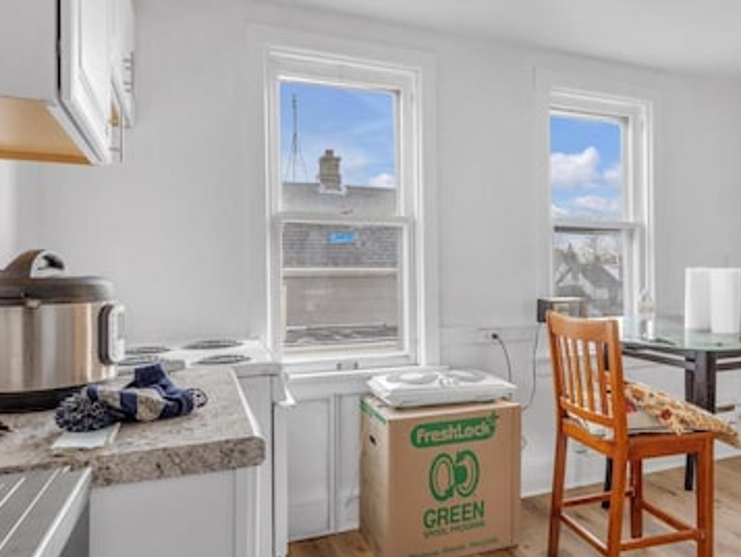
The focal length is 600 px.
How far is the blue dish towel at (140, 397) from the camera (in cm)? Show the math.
Edge pixels: (54, 415), (205, 391)
True size ~ 26.0 cm
Size in the image = sqrt((205 - 54)**2 + (415 - 391)**2) = 153 px
Distance = focal length * true size / size in the image = 600 * 26.0 / 153 = 102.0 cm
